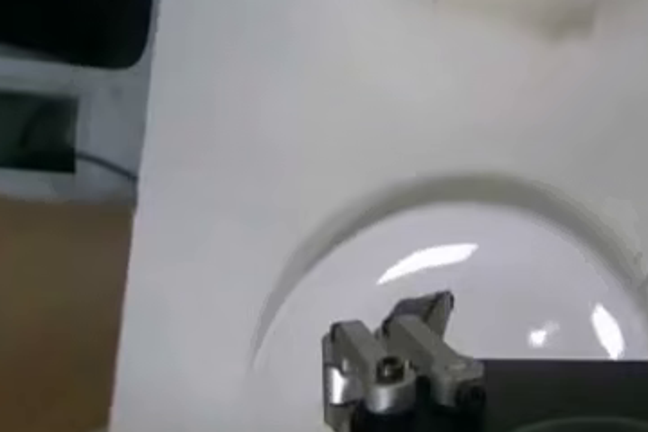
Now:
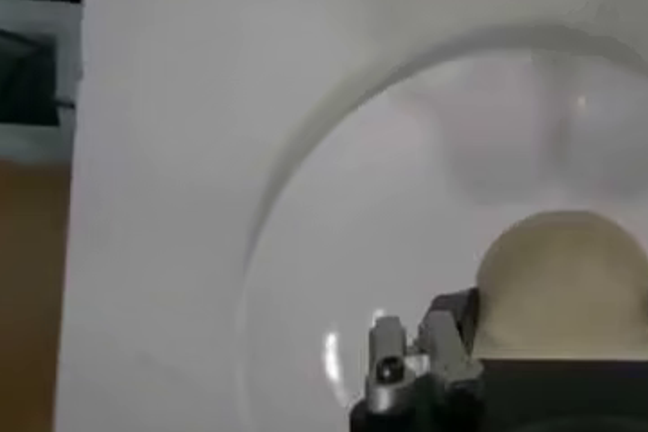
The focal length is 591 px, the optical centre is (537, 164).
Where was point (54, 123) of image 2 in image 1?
[71, 170]
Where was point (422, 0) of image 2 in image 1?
[392, 160]
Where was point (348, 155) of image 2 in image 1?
[329, 279]
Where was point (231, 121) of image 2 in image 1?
[242, 245]
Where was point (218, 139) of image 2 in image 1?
[232, 258]
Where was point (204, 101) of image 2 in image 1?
[223, 230]
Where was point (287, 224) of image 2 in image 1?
[280, 328]
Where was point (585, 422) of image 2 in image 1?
on the gripper
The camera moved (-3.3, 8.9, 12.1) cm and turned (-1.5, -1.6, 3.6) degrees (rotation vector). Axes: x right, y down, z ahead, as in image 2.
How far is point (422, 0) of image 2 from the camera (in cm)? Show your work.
Same point in image 1: (392, 160)
Lens distortion: small
Corrected for the turn = (392, 160) rotated by (1.5, 1.6, -3.6) degrees = (409, 153)
Disparity in y = 153 - 0 = 153 px
Pixels from centre = 153 - 164 = -11 px
Depth = (focal length · move down - pixels from centre · move ahead) / disparity = (591 · 8.9 - (-11) · 12.1) / 153 = (5259.9 - (-133.1)) / 153 = 5393 / 153 = 35.2 cm
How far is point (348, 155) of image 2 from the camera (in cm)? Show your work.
Same point in image 1: (329, 279)
Lens distortion: small
Corrected for the turn = (329, 279) rotated by (1.5, 1.6, -3.6) degrees = (355, 274)
Disparity in y = 274 - 155 = 119 px
Pixels from centre = 274 - 164 = 110 px
Depth = (focal length · move down - pixels from centre · move ahead) / disparity = (591 · 8.9 - 110 · 12.1) / 119 = (5259.9 - 1331) / 119 = 3928.9 / 119 = 33.0 cm
